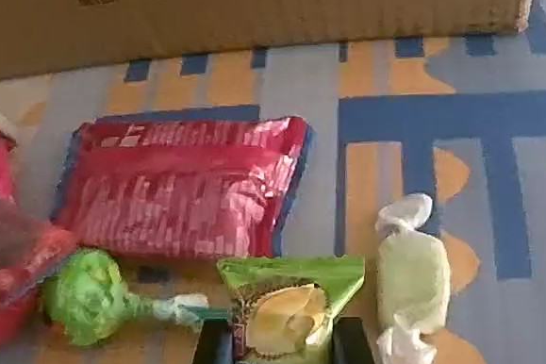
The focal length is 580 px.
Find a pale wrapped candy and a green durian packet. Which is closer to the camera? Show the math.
Pale wrapped candy: at (410, 280), depth ≈ 13.5 cm
Green durian packet: at (285, 351), depth ≈ 11.5 cm
Depths: 11.5 < 13.5
Closer: green durian packet
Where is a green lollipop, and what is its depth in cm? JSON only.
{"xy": [90, 285], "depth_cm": 14.0}
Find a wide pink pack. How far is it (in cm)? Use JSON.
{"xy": [189, 186], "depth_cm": 15.8}
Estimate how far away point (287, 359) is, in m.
0.115
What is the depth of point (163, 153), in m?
0.166
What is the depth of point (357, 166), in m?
0.169
